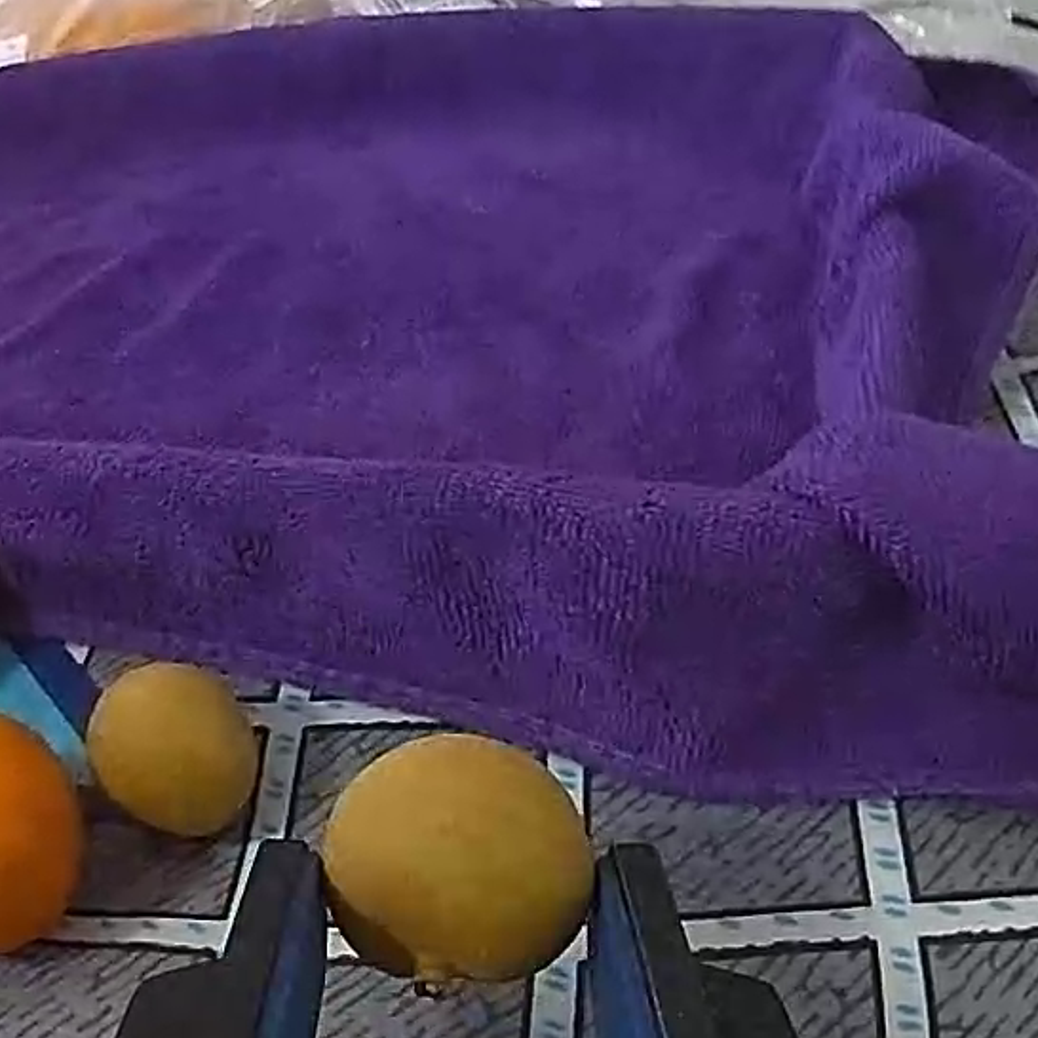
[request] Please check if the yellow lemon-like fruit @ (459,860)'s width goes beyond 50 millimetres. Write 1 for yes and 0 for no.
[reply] 0
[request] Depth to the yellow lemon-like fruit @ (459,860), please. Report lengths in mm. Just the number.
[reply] 111
